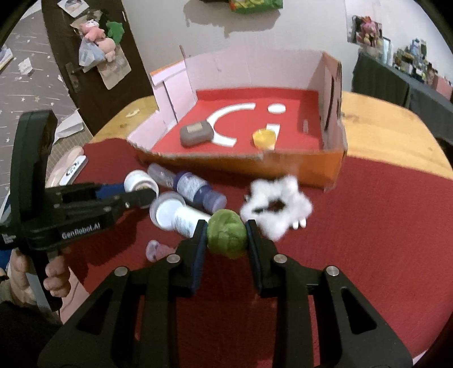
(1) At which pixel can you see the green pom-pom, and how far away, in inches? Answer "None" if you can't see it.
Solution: (226, 237), 3.9 inches
